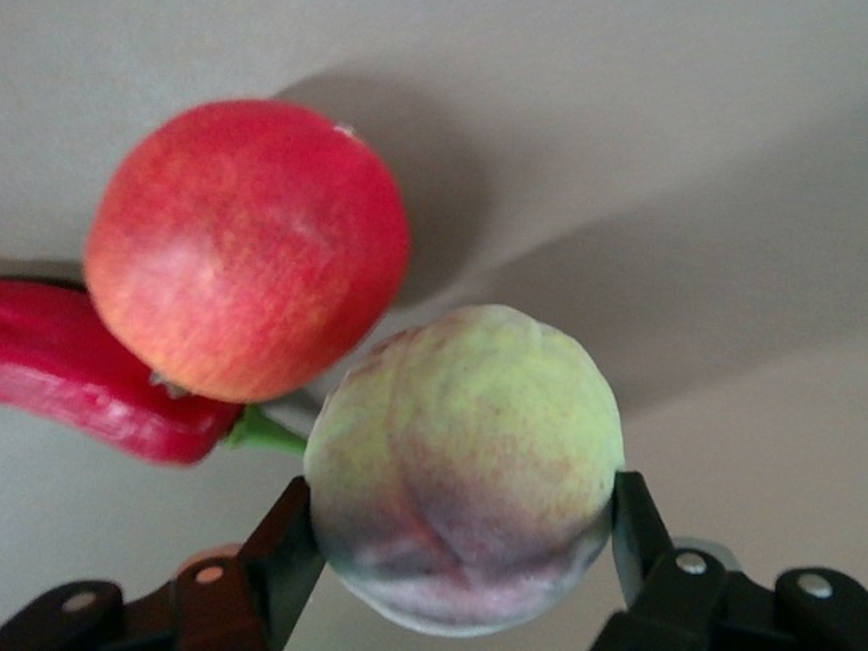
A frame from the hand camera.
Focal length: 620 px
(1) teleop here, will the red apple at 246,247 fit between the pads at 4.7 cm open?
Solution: no
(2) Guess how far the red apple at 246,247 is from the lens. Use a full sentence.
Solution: As far as I can tell, the red apple at 246,247 is 13.6 cm from the camera.
